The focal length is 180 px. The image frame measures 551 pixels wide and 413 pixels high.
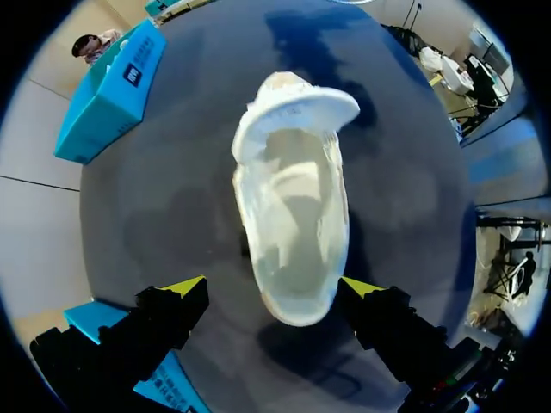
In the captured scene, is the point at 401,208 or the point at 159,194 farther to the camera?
the point at 159,194

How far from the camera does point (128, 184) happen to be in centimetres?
27.5

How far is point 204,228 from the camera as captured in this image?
0.247 meters

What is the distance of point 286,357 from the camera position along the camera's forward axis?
0.719 ft

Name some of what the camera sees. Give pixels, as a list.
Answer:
- shoe (293, 215)

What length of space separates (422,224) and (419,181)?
65 millimetres

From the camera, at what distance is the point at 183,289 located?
0.250 feet

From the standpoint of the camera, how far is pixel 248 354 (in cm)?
22.7

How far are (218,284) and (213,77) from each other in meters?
0.364

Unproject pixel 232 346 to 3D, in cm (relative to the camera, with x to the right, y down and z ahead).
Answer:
(-6.6, 22.0, 23.1)

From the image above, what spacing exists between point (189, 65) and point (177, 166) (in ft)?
0.844

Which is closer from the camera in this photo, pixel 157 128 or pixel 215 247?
pixel 215 247

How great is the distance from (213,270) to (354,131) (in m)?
0.287

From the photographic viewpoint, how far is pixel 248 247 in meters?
0.238

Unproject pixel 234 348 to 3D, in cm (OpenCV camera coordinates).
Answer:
(-6.4, 22.4, 23.0)

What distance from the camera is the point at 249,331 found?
0.229 metres

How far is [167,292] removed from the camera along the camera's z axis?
0.067 meters
